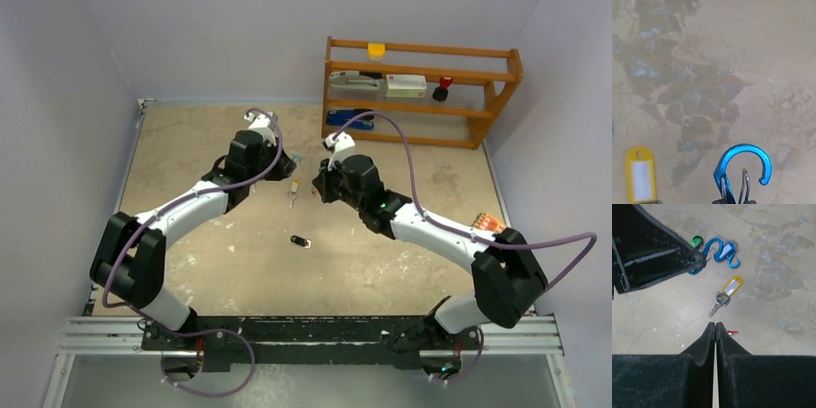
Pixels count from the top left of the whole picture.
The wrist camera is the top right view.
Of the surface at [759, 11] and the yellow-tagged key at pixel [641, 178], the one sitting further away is the surface at [759, 11].
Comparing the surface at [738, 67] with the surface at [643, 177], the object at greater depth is the surface at [738, 67].
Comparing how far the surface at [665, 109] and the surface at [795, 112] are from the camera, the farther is the surface at [795, 112].
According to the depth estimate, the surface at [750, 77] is 345 millimeters from the camera.
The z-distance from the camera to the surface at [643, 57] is 312 millimeters.
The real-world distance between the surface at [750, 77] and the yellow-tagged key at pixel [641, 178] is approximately 138 millimeters.
